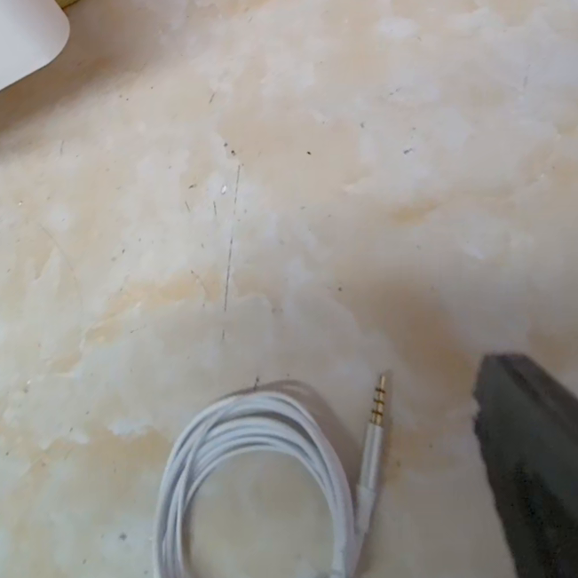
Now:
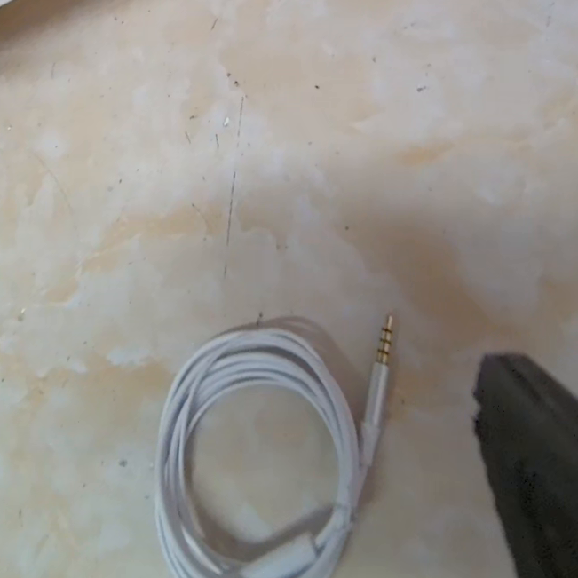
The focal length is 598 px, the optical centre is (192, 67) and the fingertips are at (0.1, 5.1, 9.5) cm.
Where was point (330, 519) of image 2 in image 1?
out of view
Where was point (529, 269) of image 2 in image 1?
[518, 323]
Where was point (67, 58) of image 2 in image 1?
[75, 135]
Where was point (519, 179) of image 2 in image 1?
[505, 234]
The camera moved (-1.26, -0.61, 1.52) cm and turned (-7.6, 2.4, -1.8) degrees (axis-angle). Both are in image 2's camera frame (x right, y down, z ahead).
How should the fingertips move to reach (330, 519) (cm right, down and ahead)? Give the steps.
In image 1: out of view, so can't triangulate
Estimated depth: about 17.3 cm
Right of the camera: about 4.0 cm
Down from the camera: about 12.2 cm
From the fingertips = (right, down, depth) - fingertips = (4.0, 12.2, 17.3) - (0.1, 5.1, 9.5) = (3.9, 7.1, 7.8) cm
Between the fingers? no
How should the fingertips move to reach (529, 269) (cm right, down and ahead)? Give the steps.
In image 1: (518, 323)
Lens distortion: small
With the camera's turn undone = (518, 323) rotated by (7.6, -2.4, 1.8) degrees = (466, 238)
Shift in x = 466 - 529 = -63 px
Pixels from centre = 466 - 192 = 274 px
Depth = (focal length * move right - pixels from centre * move ahead) / shift = (598 * (-1.26) - 274 * 1.52) / (-63) = (-753.48 - 416.48) / (-63) = -1169.96 / (-63) = 18.6 cm
Right of the camera: about 10.5 cm
Down from the camera: about 5.9 cm
From the fingertips = (right, down, depth) - fingertips = (10.5, 5.9, 18.6) - (0.1, 5.1, 9.5) = (10.4, 0.8, 9.1) cm
Between the fingers? no
